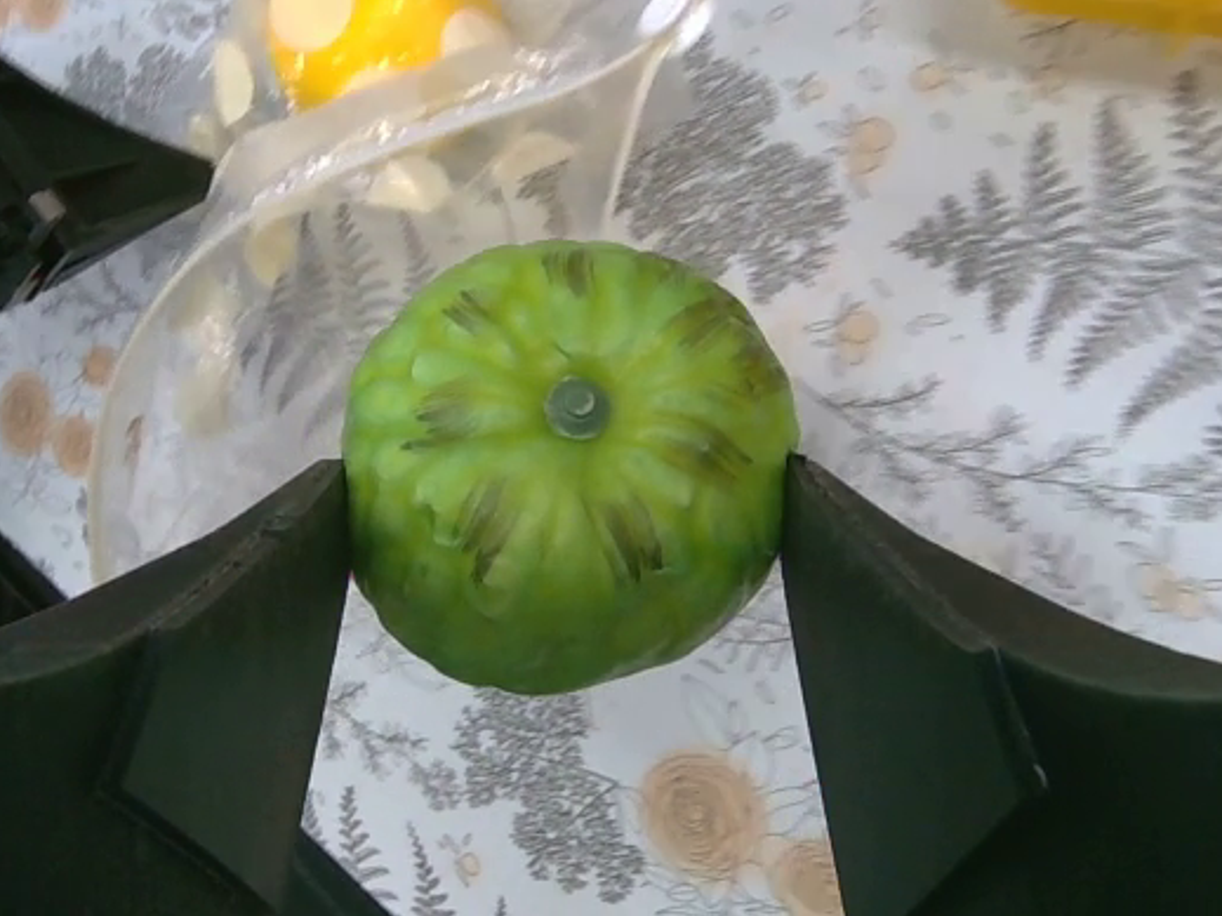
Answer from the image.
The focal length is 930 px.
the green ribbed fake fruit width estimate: 6.6 cm.
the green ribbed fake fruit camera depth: 13.1 cm.
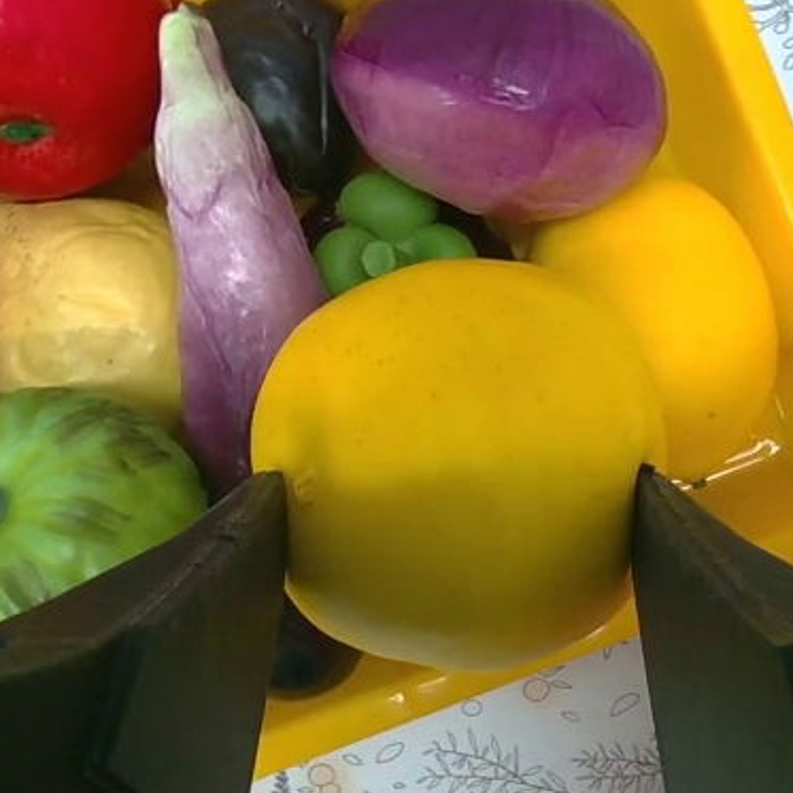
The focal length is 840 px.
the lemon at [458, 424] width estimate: 7.1 cm.
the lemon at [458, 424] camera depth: 13.3 cm.
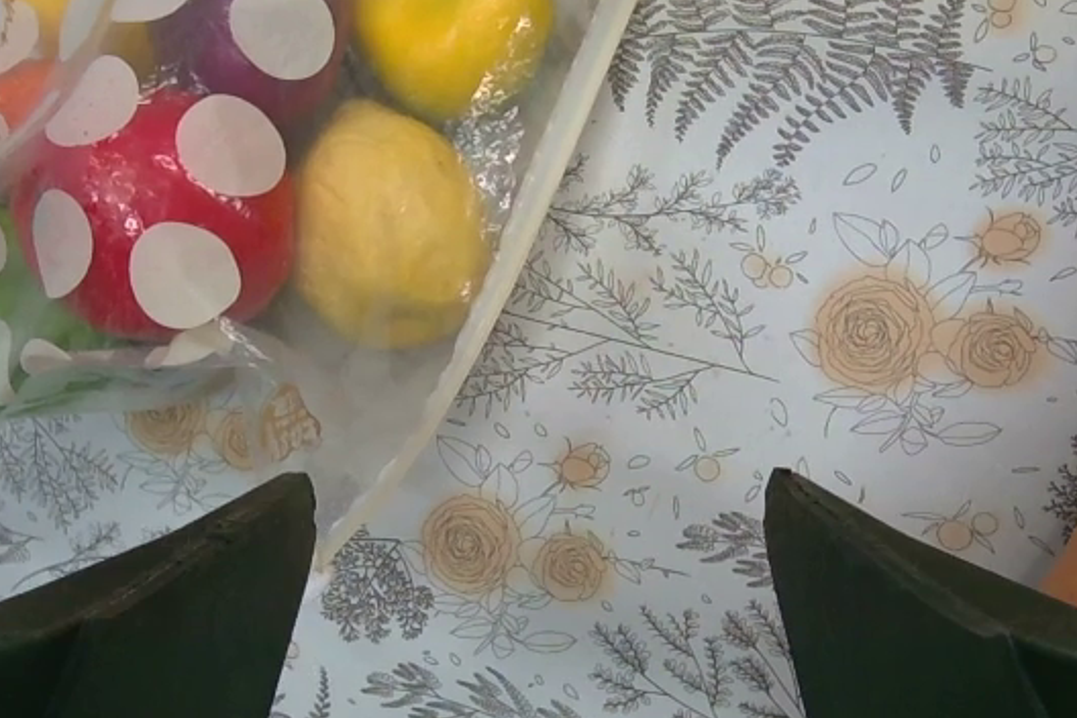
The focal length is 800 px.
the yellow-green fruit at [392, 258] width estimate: 6.0 cm.
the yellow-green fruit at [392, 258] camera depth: 25.5 cm.
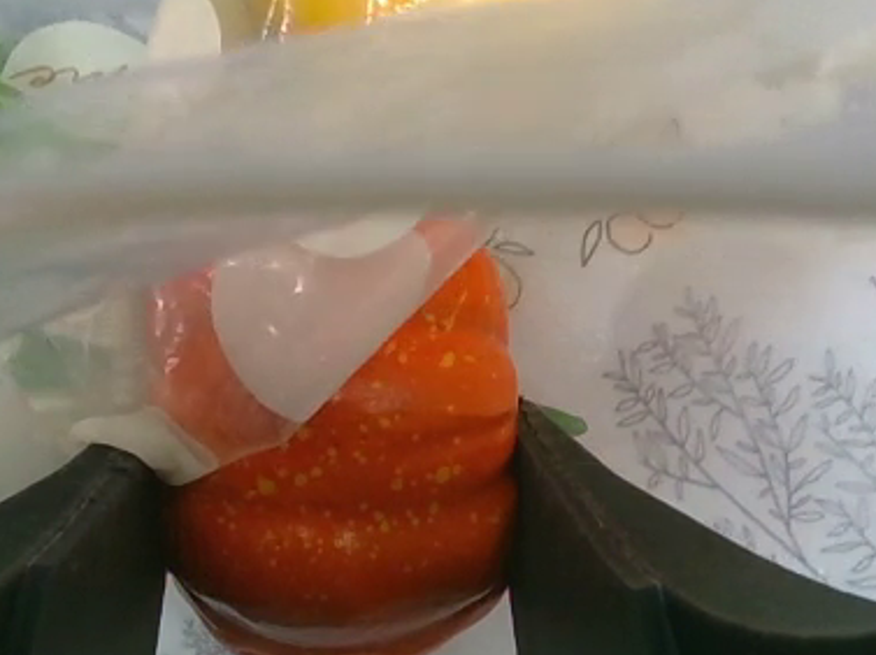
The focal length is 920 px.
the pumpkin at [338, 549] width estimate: 5.3 cm.
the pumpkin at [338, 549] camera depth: 11.7 cm.
